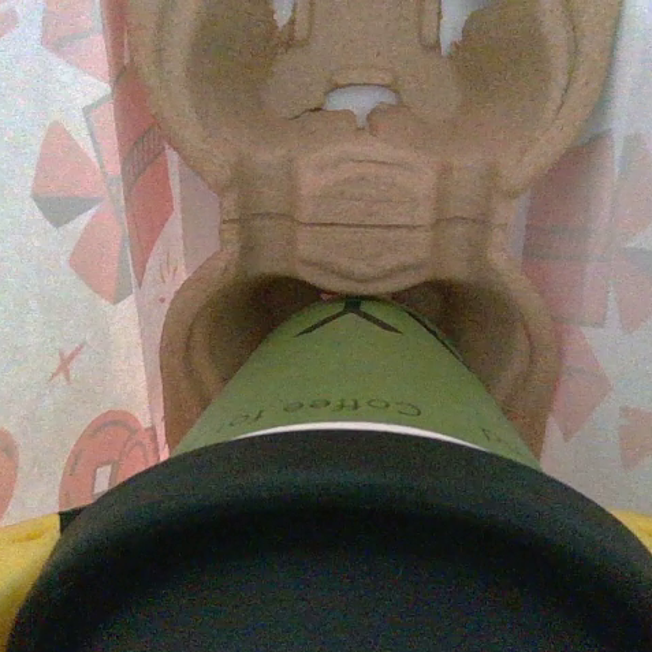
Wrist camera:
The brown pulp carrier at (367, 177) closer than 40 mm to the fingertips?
nope
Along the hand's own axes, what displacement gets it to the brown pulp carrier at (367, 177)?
7 mm right; 47 mm up; 76 mm forward
